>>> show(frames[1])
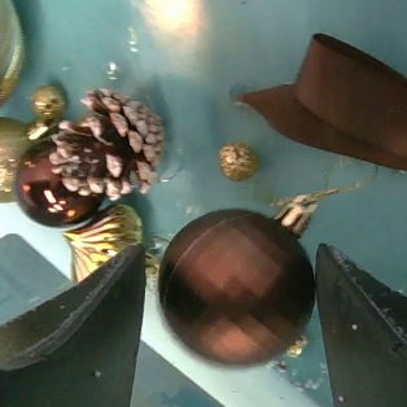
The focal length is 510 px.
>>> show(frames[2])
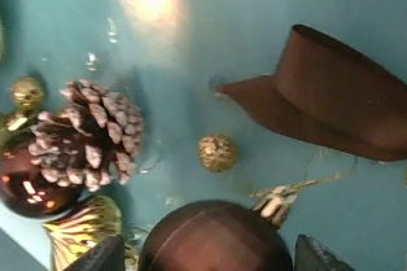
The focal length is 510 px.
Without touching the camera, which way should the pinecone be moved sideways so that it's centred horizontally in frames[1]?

right

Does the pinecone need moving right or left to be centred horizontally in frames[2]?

right

